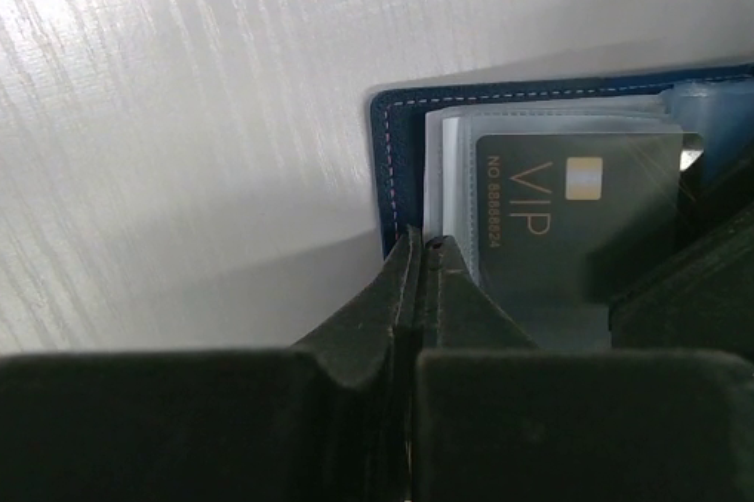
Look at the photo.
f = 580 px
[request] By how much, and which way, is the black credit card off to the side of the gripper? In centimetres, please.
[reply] right: 3.2 centimeters
